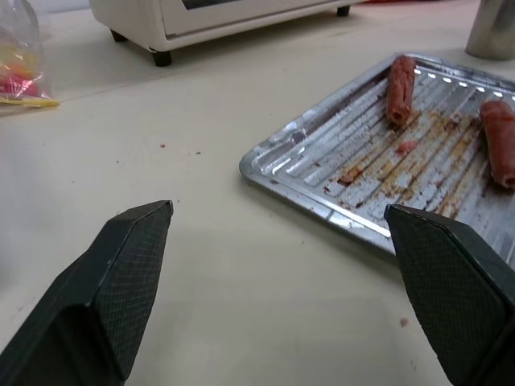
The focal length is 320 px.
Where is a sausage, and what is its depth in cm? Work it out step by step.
Pixel: (401, 82)
Edge pixels: (388, 89), (412, 91)
Size in pixels = sqrt((412 - 388)^2 + (91 - 89)^2) = 24 px
Actual size: about 1.7 cm
Depth = focal length * actual size / size in pixels = 320 * 1.7 / 24 = 22.7 cm
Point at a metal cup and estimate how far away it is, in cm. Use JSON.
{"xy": [492, 35], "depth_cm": 31.6}
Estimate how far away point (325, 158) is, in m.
0.19
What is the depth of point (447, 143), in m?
0.20
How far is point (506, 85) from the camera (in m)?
0.25
